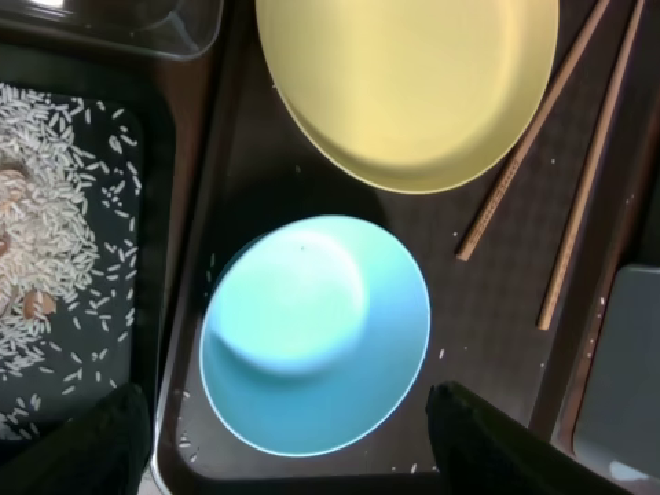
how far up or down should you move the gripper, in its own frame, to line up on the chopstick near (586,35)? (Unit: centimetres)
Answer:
up 7.0 centimetres
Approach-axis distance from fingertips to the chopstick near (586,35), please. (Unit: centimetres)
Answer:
25.1 centimetres
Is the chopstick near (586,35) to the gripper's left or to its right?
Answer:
right
